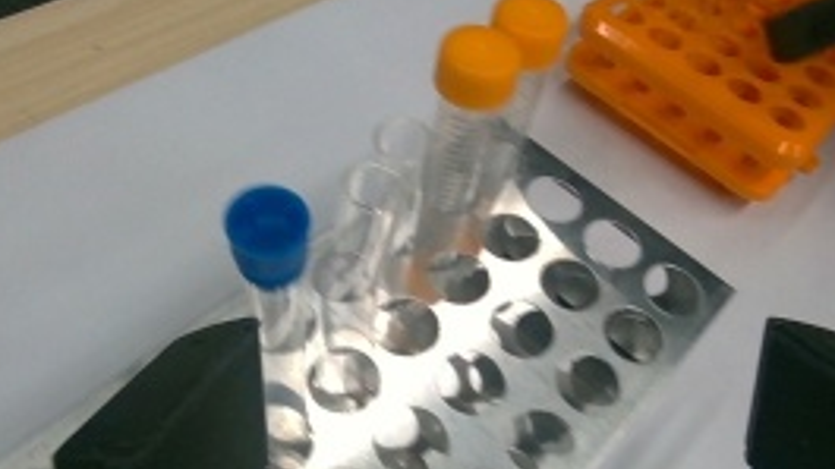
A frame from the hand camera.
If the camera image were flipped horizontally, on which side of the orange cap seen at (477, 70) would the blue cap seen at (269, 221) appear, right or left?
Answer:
Right.
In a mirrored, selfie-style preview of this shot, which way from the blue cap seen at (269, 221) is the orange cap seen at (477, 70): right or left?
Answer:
Left.
